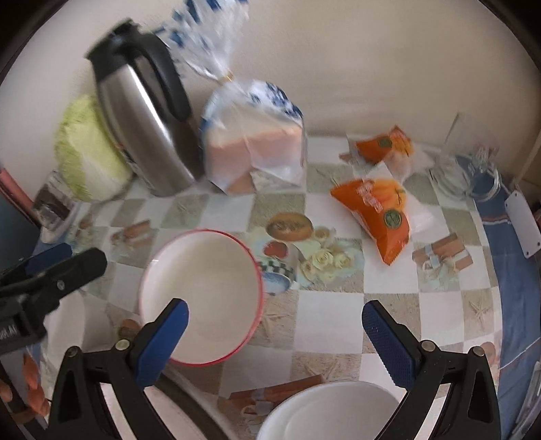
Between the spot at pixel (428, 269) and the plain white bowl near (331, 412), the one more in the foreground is the plain white bowl near (331, 412).
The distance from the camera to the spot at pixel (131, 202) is 32.1 centimeters.
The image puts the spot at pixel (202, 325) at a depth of 19.0 centimeters.
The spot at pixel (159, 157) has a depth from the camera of 25.4 centimeters.
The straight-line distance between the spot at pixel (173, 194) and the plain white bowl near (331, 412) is 34.3 centimeters.
